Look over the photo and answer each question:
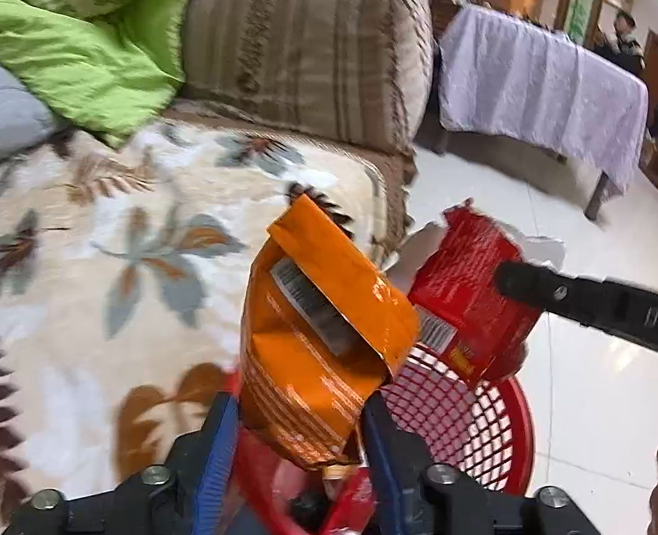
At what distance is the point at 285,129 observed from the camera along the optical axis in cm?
57.2

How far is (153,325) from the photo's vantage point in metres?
0.26

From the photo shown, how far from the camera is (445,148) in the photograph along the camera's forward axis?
1.81m

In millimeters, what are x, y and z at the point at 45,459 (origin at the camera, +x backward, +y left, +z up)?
(-160, 171, -113)

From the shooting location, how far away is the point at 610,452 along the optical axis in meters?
0.65

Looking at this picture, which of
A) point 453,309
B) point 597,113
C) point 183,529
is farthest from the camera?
point 597,113

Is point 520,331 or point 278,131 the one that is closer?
point 520,331

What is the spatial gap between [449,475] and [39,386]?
257 millimetres

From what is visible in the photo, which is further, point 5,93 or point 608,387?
point 608,387

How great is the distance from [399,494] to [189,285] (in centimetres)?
25.7

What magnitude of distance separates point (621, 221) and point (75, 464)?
235.4cm

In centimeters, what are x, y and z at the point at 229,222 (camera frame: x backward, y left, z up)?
(-36.0, 9.6, 4.5)

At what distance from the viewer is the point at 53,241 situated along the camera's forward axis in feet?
1.03

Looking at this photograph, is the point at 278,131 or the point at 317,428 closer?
the point at 317,428

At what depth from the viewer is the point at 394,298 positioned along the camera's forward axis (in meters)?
0.11

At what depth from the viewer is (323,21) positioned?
0.49 m

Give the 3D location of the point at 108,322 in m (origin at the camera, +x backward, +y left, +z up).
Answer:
(-0.249, 0.165, -0.038)

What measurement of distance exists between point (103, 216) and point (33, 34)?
0.46 metres

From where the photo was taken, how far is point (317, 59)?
20.26 inches

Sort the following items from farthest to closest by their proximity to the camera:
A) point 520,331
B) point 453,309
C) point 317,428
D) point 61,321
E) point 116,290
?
point 116,290 > point 61,321 > point 453,309 > point 520,331 > point 317,428

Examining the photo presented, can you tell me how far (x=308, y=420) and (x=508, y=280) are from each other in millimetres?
127

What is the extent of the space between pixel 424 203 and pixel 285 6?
955mm

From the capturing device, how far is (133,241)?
0.32 metres
